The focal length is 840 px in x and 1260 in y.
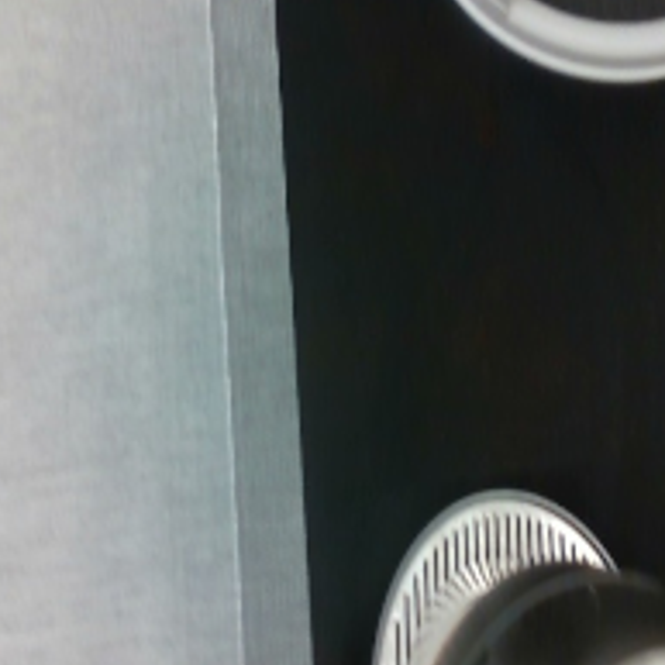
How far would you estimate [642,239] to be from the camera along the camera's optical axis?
0.50 m

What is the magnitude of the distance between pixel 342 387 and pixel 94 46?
218mm

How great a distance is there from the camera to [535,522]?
470mm

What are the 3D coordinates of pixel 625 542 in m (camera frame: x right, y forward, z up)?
(0.167, 0.488, -0.080)

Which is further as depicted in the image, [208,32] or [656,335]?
[208,32]

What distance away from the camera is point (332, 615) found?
500 millimetres

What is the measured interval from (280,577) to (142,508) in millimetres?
90

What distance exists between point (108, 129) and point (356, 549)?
23.6 centimetres

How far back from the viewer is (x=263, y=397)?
0.52 meters

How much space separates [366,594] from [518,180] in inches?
7.41

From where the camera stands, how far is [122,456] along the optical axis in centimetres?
52.2

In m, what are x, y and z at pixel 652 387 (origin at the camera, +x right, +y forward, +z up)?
(0.185, 0.495, -0.021)

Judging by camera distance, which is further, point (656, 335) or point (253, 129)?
point (253, 129)

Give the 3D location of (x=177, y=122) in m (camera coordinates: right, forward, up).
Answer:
(-0.098, 0.536, 0.089)

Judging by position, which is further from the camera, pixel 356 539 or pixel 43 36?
pixel 43 36

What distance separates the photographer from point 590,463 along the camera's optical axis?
0.49 metres

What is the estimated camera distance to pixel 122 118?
53.9cm

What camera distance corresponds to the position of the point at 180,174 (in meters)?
0.53

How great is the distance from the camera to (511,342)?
1.655ft

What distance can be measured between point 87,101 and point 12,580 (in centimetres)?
20.5
